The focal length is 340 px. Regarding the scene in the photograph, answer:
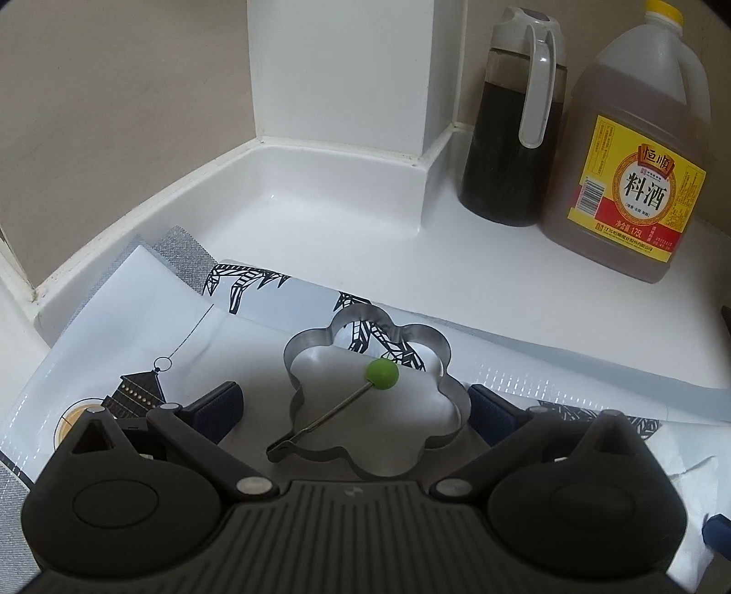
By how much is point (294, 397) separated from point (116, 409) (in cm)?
9.5

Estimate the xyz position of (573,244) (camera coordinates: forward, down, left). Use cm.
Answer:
(25.2, -5.3, -19.0)

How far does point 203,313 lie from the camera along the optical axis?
0.18 metres

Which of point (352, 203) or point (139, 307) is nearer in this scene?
point (139, 307)

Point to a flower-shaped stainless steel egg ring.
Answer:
(373, 398)

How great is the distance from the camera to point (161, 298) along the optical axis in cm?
17.5

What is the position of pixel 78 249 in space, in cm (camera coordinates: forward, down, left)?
(15.0, -3.3, 16.5)

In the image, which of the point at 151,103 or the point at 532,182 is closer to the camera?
the point at 151,103

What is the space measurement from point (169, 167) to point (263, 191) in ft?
0.32

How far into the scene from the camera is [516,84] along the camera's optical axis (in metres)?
0.20

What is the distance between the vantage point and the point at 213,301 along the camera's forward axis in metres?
0.19

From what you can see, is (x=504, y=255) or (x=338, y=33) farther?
(x=504, y=255)

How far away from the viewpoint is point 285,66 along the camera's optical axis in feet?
0.70

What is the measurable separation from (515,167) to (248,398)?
25.6 cm

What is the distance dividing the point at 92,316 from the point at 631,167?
0.38 m

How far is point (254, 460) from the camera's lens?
0.13 m

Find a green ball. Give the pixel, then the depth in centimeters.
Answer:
(382,373), 14.8 centimeters

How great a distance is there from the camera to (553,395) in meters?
0.14

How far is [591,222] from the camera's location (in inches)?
8.98

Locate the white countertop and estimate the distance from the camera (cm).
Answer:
[320,206], 28.0 cm
